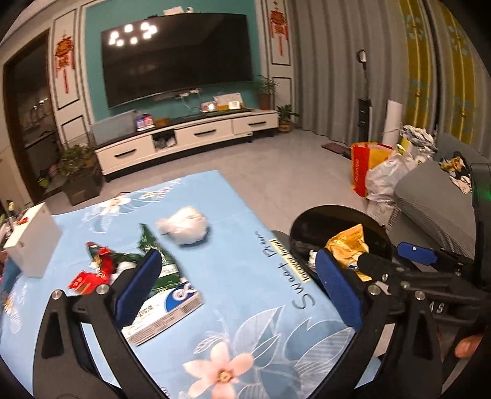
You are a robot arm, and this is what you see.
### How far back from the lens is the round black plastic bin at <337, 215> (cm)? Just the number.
40.9

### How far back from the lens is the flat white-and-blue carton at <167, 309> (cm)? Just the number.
21.7

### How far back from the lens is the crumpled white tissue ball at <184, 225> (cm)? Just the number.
32.5

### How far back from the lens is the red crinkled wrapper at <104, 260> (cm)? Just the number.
26.0

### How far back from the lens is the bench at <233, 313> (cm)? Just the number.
23.2

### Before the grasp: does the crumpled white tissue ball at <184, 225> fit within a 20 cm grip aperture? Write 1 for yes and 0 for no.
1

